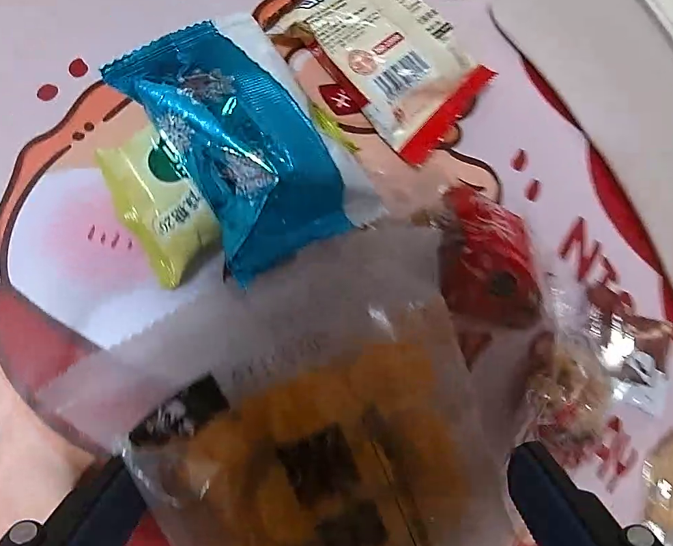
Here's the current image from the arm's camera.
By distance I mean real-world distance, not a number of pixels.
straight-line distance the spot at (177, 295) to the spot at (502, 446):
13.1 cm.
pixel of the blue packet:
(248, 158)
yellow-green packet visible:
Yes.
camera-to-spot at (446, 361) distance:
10.4 cm.
